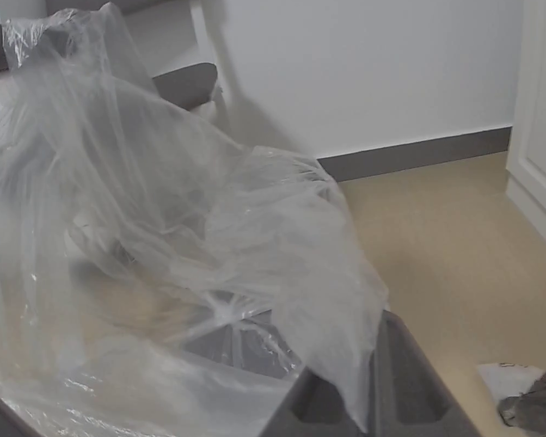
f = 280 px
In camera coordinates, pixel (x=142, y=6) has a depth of fifty-two centimetres.
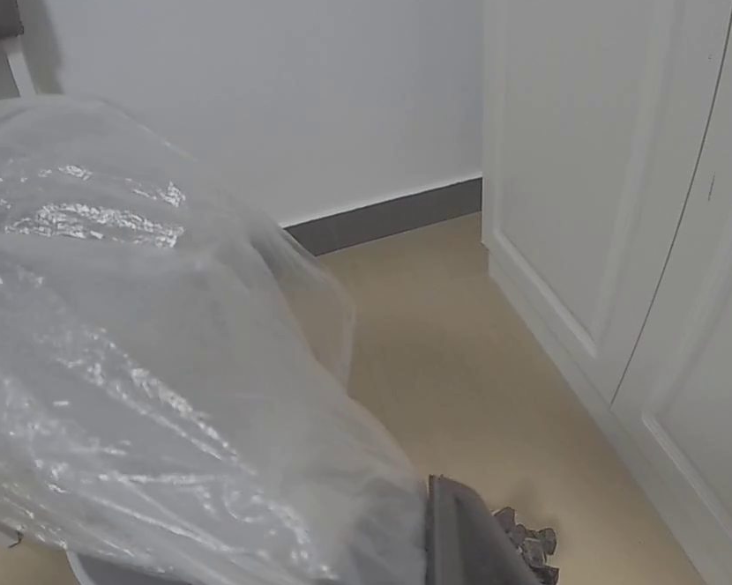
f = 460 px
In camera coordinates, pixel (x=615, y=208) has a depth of forty-three centimetres.
